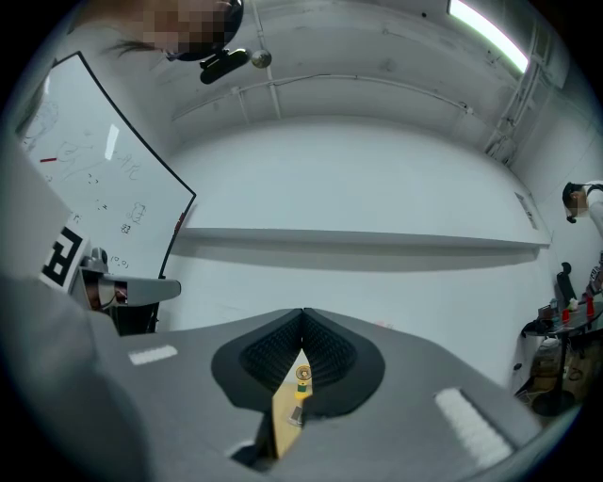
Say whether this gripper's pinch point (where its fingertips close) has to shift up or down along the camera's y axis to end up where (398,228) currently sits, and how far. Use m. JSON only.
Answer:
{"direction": "up", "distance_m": 0.098}

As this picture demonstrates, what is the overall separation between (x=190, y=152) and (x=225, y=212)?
4.711ft

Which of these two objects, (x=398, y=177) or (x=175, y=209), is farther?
(x=398, y=177)

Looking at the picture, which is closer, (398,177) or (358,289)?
(358,289)

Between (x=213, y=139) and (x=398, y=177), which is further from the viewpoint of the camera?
(x=213, y=139)

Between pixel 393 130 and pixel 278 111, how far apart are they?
1.253 metres

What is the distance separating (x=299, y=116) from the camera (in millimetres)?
1353

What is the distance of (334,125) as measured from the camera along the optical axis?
115.5 centimetres

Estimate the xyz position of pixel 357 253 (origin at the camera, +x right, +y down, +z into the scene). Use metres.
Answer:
(0.290, 0.087, 0.734)

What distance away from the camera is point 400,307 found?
0.587m

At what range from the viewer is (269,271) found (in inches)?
29.03

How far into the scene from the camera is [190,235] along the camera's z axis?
2.781 feet

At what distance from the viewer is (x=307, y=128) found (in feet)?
3.800

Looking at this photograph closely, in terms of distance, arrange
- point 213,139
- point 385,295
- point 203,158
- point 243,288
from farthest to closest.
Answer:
point 213,139
point 203,158
point 243,288
point 385,295

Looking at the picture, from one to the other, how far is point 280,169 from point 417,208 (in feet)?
2.816

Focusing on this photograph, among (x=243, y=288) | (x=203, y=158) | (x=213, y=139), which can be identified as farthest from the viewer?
(x=213, y=139)

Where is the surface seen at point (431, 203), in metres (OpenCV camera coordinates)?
(0.750, -0.198, 0.653)

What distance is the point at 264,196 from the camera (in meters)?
0.776

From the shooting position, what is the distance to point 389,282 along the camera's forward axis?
0.648m

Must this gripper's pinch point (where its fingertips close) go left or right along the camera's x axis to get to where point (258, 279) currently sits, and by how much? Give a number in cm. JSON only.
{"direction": "left", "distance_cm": 23.4}

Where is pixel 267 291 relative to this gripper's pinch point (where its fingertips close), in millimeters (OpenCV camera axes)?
(-181, 224, 587)

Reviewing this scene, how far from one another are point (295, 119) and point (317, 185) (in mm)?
1181

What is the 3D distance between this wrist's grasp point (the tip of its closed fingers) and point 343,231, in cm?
56.2

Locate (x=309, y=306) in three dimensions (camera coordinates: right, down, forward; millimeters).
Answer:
(28, 331, 643)

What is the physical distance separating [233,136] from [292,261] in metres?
1.530

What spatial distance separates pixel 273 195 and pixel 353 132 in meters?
0.986

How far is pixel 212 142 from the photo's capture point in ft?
4.330
